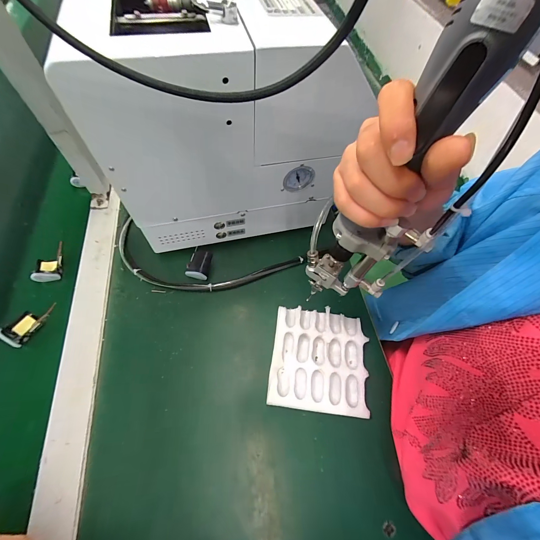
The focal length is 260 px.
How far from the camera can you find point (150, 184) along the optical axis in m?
0.314

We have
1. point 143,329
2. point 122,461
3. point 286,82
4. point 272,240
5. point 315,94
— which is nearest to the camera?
point 286,82

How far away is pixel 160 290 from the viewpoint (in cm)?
41.8

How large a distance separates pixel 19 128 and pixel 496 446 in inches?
32.48

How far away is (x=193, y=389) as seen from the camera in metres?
0.352

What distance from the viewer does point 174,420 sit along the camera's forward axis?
1.097ft

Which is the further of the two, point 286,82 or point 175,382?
point 175,382

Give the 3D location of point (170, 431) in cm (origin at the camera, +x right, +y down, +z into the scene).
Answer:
(-12.4, 20.2, 32.9)

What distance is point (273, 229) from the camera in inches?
18.05

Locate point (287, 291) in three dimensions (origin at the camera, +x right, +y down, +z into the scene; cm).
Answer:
(2.8, 3.5, 42.4)

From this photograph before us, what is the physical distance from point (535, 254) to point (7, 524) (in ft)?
1.809

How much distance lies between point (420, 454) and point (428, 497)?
0.104 feet

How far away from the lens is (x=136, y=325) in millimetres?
387

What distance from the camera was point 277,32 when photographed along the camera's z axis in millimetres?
270

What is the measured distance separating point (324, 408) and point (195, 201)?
32.0 cm

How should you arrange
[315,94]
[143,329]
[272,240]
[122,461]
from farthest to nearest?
[272,240], [143,329], [122,461], [315,94]

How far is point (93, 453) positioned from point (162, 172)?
0.336 meters

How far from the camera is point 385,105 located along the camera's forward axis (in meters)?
0.149

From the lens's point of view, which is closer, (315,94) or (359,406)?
(315,94)

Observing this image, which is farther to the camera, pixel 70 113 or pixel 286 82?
pixel 70 113

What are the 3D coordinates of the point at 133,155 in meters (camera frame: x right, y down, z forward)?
(-0.145, -0.122, 0.280)

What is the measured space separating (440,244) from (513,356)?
0.124 m

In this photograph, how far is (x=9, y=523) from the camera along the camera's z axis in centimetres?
27.6
